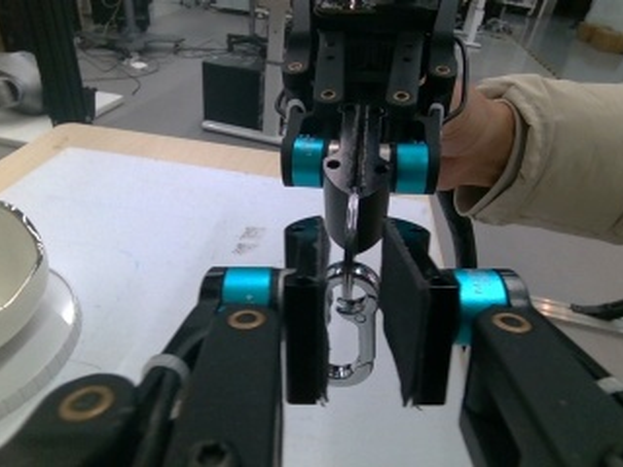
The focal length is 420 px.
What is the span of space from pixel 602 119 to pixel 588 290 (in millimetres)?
1567

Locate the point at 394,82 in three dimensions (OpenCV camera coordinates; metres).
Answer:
(0.029, -0.053, 0.148)

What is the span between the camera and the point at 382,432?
29.7 centimetres

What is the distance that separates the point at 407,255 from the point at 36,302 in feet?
0.988

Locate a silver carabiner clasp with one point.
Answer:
(351,337)

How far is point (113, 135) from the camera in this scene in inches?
26.33

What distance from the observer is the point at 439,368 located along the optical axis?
81mm

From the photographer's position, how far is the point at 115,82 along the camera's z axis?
259.2 centimetres

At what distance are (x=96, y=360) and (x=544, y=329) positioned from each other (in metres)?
0.327

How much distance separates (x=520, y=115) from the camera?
24.7cm

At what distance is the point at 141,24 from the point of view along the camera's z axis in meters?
3.585

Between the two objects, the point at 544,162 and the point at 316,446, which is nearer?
the point at 544,162

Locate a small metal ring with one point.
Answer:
(353,209)

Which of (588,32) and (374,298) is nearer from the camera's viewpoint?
(374,298)

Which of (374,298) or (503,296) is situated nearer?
(503,296)

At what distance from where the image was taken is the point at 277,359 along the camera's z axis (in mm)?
65

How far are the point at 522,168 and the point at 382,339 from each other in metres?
0.185

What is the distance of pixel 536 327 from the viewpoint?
2.74 inches

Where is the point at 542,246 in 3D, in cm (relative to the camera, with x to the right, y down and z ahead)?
(96.2, 5.3, 175.6)
